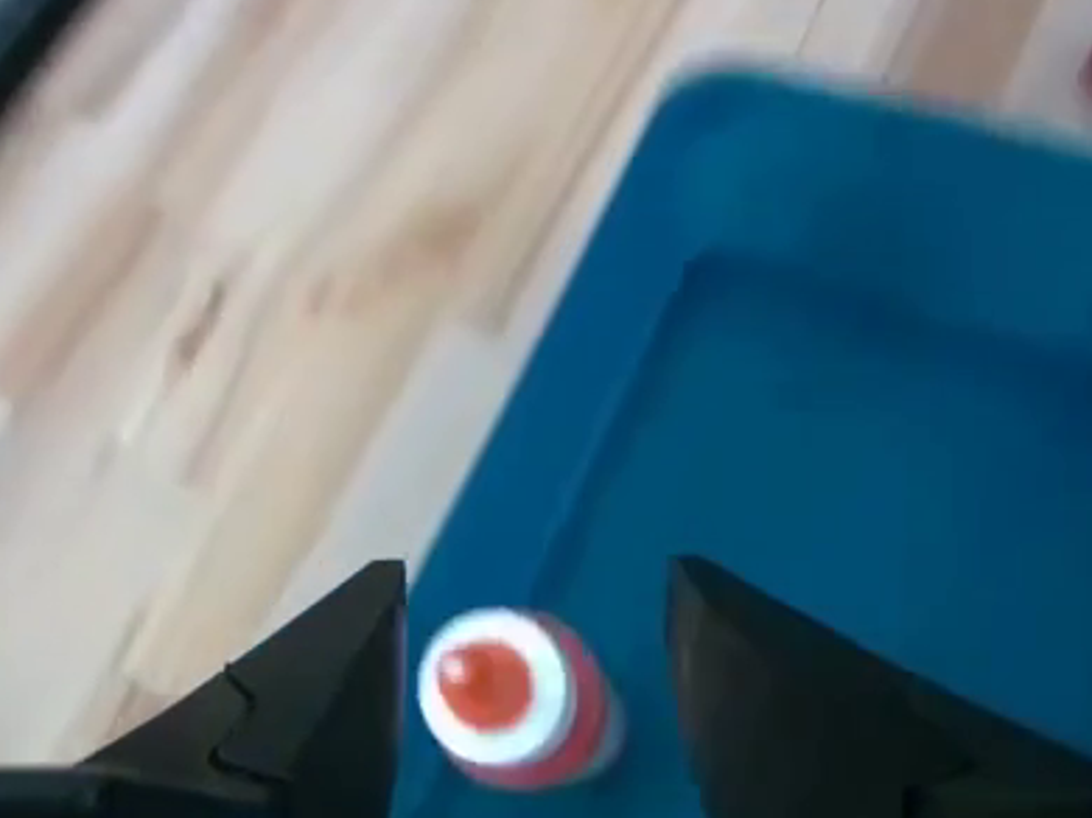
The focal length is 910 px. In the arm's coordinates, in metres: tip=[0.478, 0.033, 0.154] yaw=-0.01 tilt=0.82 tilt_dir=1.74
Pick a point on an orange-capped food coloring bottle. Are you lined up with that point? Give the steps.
Orange-capped food coloring bottle: at (519, 701)
Spot straight below the gripper: (580, 694)
Error right in the image ≈ -0.010 m
Error up in the image ≈ -0.003 m
Image right, in the arm's axes = (cos(yaw), sin(yaw)) = (cos(-0.01), sin(-0.01)) = (1.000, -0.010)
Image up, in the arm's axes = (-sin(yaw), cos(yaw)) = (0.010, 1.000)
Move = error right × image right + error up × image up = -0.010 × (1.000, -0.010) + (-0.003) × (0.010, 1.000) = (-0.010, -0.003) m
Target = tip + move = (0.478, 0.033) + (-0.010, -0.003) = (0.468, 0.030) m
Distance to move = √((-0.010)² + (-0.003)²) = 0.010 m
Lined up (within 0.02 m)? 0.010 < 0.02, so yes
